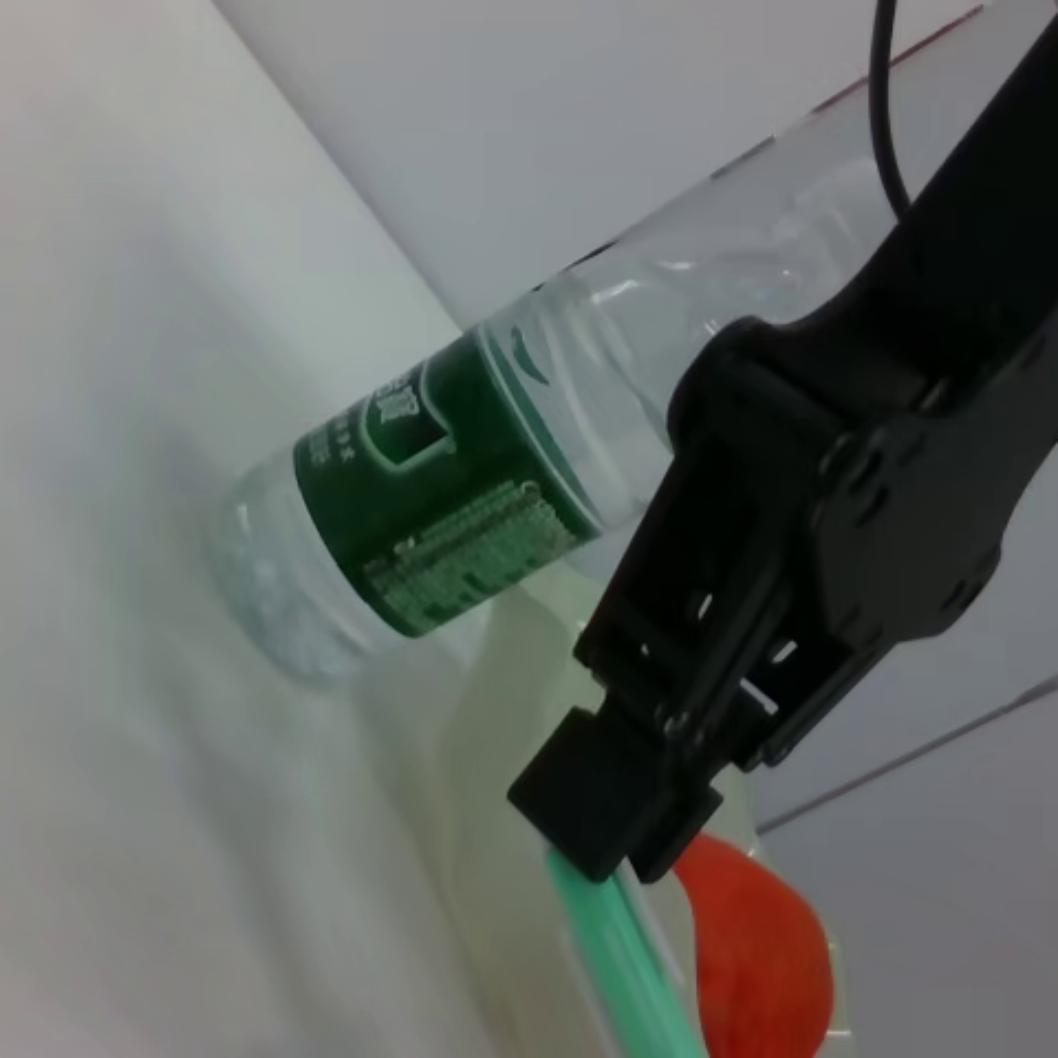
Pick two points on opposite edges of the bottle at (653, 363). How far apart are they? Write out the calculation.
True span ≈ 17.1 cm
Endpoints: (241, 618), (891, 216)
Span in the image = √((891 − 241)² + (618 − 216)²) = 764 px
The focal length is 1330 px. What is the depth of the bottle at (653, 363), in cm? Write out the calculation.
Depth = focal length × true span ÷ span in the image = 1330 × 17.1 ÷ 764 = 29.8 cm
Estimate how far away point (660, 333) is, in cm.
29.8
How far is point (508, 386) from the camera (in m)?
0.298
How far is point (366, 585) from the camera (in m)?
0.309
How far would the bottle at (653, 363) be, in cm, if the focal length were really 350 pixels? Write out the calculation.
Depth = focal length × true span ÷ span in the image = 350 × 17.1 ÷ 764 = 7.8 cm
